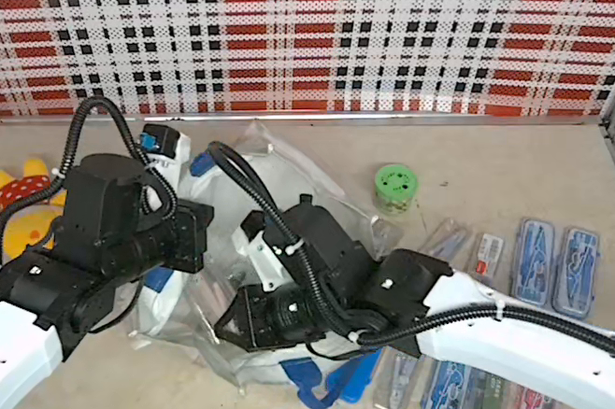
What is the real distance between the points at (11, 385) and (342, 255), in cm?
29.3
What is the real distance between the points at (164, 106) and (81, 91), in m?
0.152
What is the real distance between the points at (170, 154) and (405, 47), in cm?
64.5
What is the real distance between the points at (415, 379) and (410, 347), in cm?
37.5
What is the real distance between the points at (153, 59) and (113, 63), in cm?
7.4
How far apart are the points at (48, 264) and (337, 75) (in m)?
0.784
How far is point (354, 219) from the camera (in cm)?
74.0
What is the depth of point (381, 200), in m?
1.088
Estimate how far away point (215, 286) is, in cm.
80.0
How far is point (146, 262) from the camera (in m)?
0.651
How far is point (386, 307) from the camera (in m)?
0.566
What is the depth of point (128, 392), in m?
0.909
